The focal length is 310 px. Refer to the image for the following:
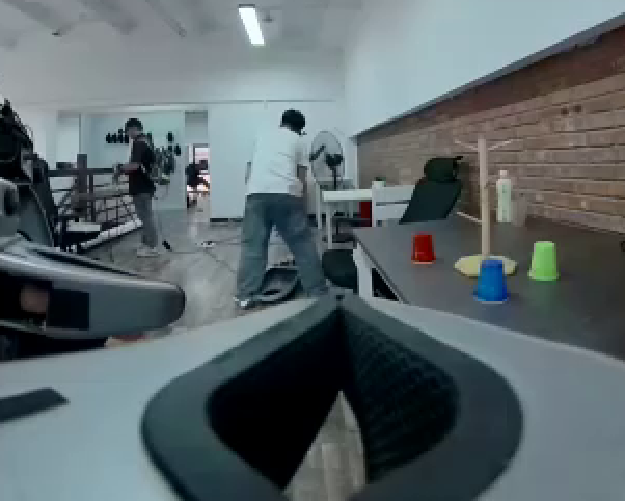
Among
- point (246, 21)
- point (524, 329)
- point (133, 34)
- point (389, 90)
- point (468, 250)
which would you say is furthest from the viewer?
point (133, 34)

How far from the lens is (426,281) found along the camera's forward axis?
759mm

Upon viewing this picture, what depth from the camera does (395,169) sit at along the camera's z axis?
3234 mm

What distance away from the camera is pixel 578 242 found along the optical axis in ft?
2.73

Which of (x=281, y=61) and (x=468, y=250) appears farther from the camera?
(x=281, y=61)

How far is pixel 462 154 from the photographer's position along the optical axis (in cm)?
179.1

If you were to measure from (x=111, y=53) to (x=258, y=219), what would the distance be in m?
5.52

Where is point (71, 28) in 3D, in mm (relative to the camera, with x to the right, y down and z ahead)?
(-4747, -3712, 4130)

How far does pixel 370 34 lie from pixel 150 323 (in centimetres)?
382.5

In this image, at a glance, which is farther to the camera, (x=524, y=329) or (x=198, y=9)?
(x=198, y=9)

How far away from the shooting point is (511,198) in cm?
115.8

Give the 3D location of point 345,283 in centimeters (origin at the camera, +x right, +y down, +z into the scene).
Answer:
(17.0, 17.6, 168.2)

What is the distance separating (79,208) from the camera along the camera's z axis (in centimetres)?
357.9

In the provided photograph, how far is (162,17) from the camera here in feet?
12.13

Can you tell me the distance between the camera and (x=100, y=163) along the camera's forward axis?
569.6 cm

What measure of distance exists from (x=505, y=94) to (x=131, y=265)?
3.71 metres

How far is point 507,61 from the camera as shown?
1.00 metres

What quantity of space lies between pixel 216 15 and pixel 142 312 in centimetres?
553.0

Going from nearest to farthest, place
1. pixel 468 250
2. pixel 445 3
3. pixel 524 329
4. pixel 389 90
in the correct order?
1. pixel 524 329
2. pixel 468 250
3. pixel 445 3
4. pixel 389 90

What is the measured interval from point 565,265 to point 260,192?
185.6cm

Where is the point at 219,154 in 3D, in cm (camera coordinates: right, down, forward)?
(-171.5, -164.1, 537.8)

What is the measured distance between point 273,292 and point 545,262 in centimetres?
216.1

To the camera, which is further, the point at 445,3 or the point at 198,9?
the point at 198,9
